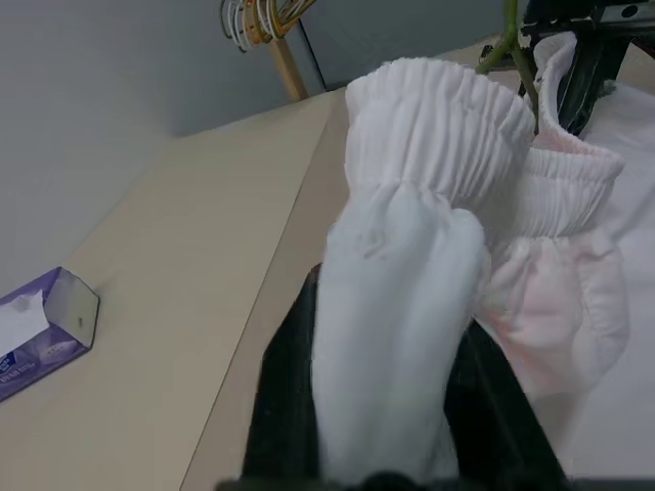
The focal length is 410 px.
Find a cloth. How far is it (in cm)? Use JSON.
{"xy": [437, 133], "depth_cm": 7.5}
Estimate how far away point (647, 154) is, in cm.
20.4
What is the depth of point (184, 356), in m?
0.326
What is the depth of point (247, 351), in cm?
30.3
